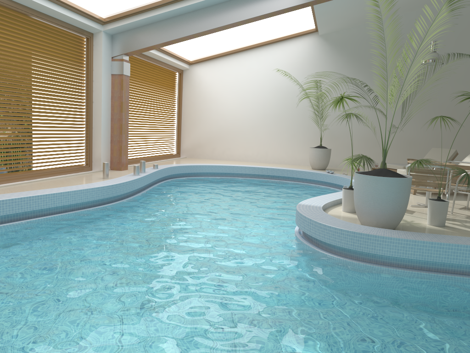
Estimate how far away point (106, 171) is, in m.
7.96
